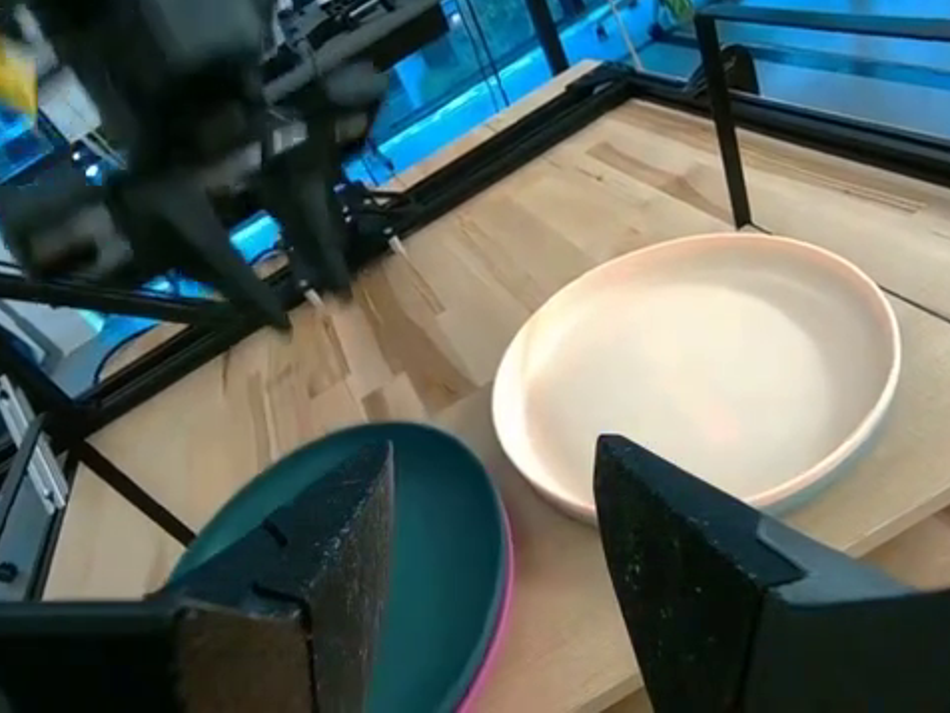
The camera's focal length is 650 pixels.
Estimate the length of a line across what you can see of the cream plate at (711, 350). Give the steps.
Actual span ≈ 18.8 cm
Opposite edges: (495, 389), (899, 360)
Span in pixels = √((899 − 495)² + (389 − 360)²) = 405 px
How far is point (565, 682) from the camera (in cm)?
26.1
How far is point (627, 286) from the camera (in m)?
0.39
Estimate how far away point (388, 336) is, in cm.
60.0
